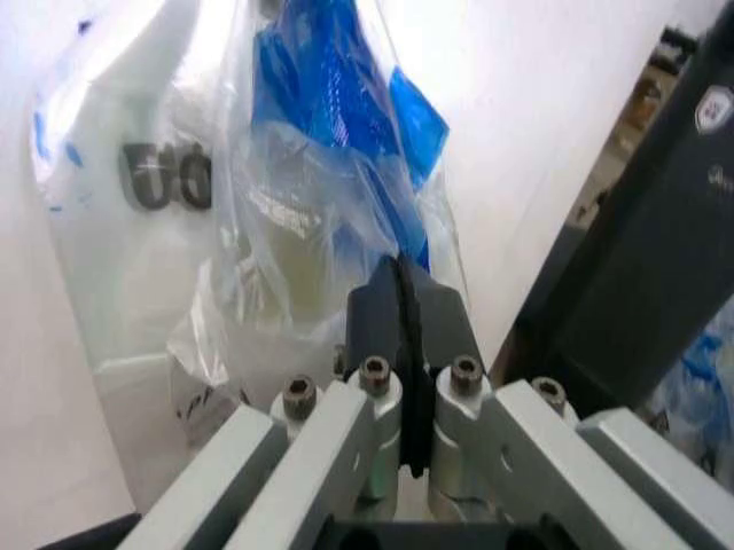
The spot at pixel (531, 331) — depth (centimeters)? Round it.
81cm
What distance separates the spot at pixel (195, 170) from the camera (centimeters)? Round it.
24cm
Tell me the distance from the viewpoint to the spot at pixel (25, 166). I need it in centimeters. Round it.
24cm
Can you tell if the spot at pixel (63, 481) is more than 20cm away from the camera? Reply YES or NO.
YES
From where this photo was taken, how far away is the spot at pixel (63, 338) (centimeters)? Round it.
31cm
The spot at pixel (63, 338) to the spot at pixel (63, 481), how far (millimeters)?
155mm
